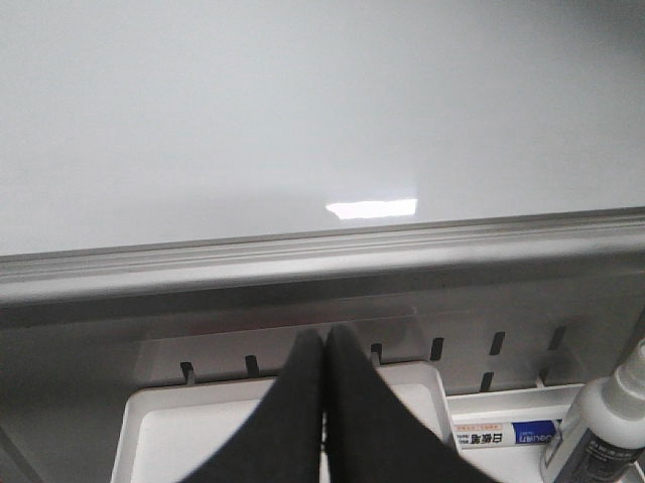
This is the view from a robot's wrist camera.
Query: How far in front of the tool tip does the rail at (323, 257) sit along the gripper's pointing direction, ignoring sideways offset, in millimetres? Number only.
Result: 95
Query: how far ahead along the gripper direction is the white bottle at (605, 424)
(Unit: millimetres) Number only.
Result: 110
Query: Which way and how far, horizontally and vertically, to line the fingers up with the small white tray at (182, 428), in millimetres? Number only. Positive means right and down.
Result: [-90, 157]
Query: How far do the fingertips need to slide left or right to match up with the white bottle at (605, 424), in millimetres? Number only. Count right as positive.
Result: 148
Query: Would the gripper have to move left or right to meet the labelled box at (504, 436)?
Result: right
